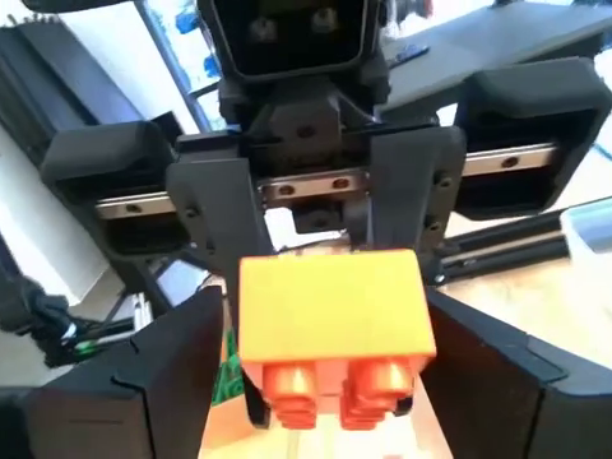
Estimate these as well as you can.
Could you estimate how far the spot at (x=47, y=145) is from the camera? 491 millimeters.
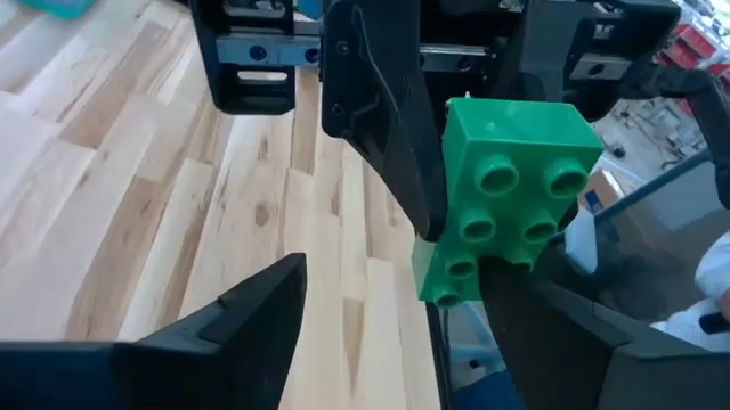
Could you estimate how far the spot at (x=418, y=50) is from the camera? 115 millimeters.
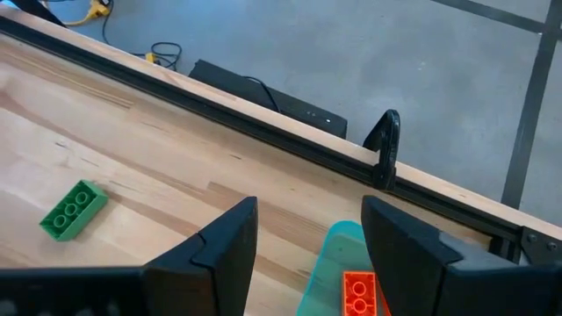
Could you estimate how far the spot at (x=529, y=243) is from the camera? 299 millimeters.
